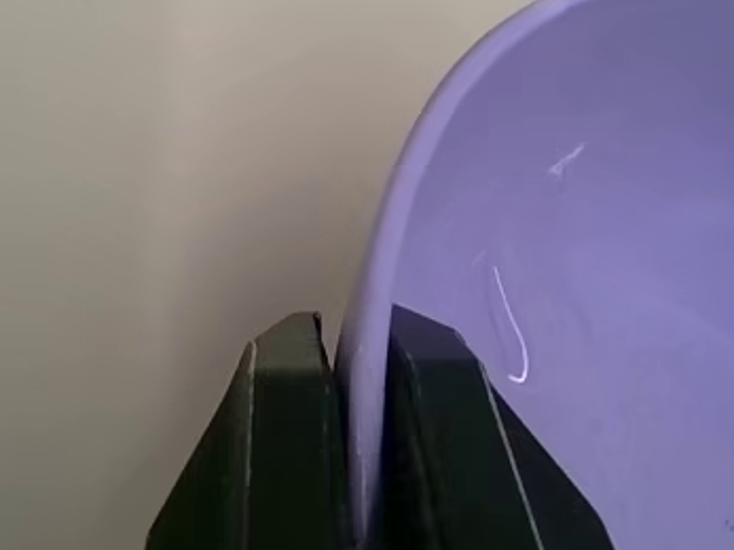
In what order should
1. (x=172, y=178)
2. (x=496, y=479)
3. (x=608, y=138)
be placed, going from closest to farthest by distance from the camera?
(x=496, y=479) → (x=608, y=138) → (x=172, y=178)

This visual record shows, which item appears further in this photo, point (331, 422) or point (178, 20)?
point (178, 20)

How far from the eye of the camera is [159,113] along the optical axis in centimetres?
17.1

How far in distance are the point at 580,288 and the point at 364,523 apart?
0.078 metres

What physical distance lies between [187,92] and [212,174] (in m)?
0.021

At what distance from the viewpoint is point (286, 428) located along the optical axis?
66 millimetres

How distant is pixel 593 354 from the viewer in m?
0.139

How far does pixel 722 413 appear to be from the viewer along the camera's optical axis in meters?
0.145

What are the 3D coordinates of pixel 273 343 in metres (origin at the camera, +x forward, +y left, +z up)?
(0.076, 0.008, -0.006)

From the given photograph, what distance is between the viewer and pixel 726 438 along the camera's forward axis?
0.144m

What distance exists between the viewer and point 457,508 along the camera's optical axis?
6.3 centimetres

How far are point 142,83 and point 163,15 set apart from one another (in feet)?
0.062

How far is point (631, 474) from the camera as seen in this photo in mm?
136

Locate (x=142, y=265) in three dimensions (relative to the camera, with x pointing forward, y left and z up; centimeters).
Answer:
(15.8, 4.3, 0.2)

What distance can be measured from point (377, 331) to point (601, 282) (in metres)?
0.075

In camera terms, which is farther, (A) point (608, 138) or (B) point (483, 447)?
(A) point (608, 138)

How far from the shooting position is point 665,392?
14.2 cm

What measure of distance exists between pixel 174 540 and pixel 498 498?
24mm

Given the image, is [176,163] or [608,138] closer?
[608,138]

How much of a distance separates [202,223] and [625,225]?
7.8 centimetres

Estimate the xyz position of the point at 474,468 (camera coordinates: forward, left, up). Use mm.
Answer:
(66, -8, -15)

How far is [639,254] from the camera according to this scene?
5.53 inches

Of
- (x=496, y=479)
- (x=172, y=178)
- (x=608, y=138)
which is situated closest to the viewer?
(x=496, y=479)
